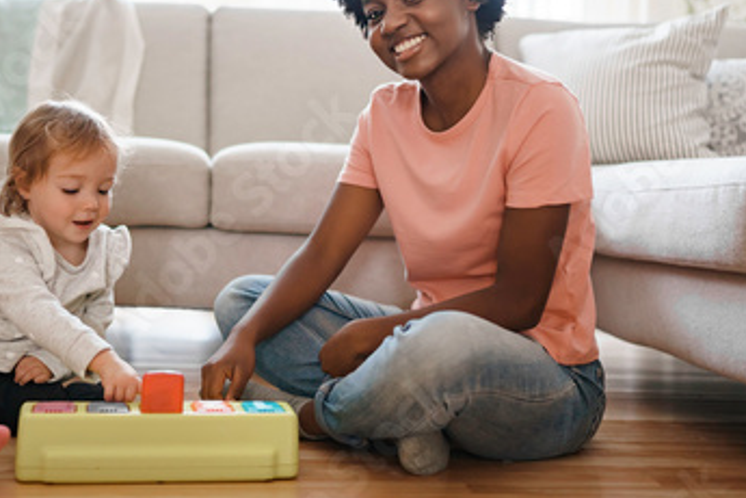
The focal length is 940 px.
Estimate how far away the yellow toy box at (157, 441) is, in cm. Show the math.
Edges: (16, 443), (299, 440)
True size ≈ 33.3 cm
Apparent size = sqrt((299 - 16)^2 + (443 - 440)^2) = 283 px
Distance from the camera = focal length * true size / apparent size = 940 * 33.3 / 283 = 110.6 cm
